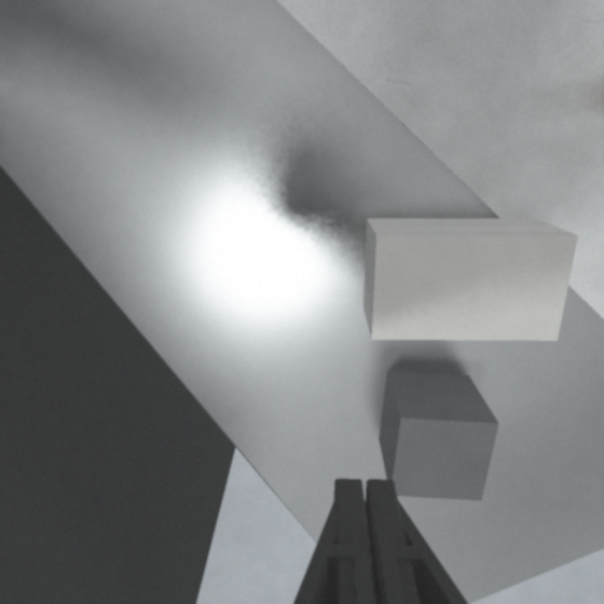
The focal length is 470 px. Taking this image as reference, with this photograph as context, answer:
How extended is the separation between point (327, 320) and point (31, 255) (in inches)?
16.62

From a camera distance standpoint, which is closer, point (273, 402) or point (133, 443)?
point (273, 402)

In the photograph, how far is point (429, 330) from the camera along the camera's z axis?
0.615 feet

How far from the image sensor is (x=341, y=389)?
0.240 m

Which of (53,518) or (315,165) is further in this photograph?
(53,518)

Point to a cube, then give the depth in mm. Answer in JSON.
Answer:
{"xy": [436, 436], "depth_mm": 200}

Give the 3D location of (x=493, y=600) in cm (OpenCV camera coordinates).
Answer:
(56.3, 87.6, 137.6)

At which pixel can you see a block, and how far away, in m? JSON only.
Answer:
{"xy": [466, 278], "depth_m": 0.179}

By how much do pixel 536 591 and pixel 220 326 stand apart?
1.575m

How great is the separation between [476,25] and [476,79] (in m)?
0.019

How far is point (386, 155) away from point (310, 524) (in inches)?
8.15

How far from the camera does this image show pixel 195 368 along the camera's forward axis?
0.238 meters

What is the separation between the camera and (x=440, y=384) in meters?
0.225

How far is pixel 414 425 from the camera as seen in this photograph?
0.198 m

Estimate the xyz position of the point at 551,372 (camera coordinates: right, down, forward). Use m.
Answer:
(0.125, 0.035, 0.233)

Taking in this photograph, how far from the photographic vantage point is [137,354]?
0.583m

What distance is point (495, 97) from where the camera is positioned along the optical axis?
0.190 m

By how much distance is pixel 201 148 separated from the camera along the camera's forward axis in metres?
0.201

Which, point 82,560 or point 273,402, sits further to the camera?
point 82,560
